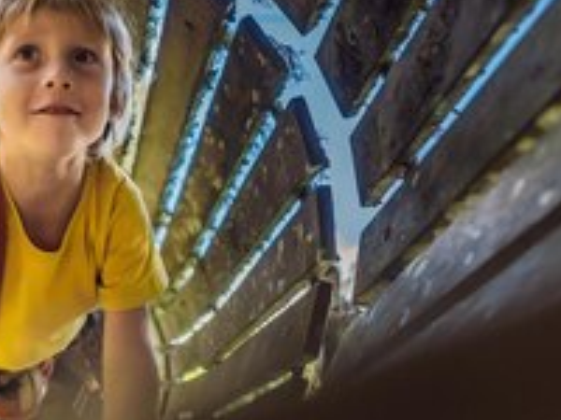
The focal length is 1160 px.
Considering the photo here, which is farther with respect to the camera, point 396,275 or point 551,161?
point 396,275

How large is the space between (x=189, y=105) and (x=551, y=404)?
2.02 m

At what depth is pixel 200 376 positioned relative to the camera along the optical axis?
2531 millimetres

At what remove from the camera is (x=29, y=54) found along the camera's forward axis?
1.60 metres

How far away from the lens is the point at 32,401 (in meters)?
1.85

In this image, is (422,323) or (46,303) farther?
(46,303)

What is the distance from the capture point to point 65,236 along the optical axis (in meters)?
1.68

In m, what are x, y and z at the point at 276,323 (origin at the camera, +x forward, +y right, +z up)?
(1.91, -0.01, -0.18)

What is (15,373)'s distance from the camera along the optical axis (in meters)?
1.82

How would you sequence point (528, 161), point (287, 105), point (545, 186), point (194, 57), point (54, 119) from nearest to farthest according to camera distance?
point (545, 186)
point (528, 161)
point (54, 119)
point (287, 105)
point (194, 57)

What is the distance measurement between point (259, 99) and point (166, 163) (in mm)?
634

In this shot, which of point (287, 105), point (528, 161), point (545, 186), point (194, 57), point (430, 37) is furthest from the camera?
point (194, 57)

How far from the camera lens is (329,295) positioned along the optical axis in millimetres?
1621

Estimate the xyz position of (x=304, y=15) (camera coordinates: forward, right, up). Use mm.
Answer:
(1677, 31, 275)

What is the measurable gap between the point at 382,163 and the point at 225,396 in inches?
31.5

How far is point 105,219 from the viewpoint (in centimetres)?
171

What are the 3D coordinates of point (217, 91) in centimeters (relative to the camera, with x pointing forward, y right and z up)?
(219, -12, 22)

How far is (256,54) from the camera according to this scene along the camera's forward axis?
1.94 metres

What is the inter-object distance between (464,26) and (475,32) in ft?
0.11

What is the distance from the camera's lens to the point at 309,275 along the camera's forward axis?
1.69 metres

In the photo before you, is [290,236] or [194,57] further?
[194,57]

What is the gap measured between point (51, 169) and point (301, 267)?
40 cm

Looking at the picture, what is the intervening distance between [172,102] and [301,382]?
101 centimetres
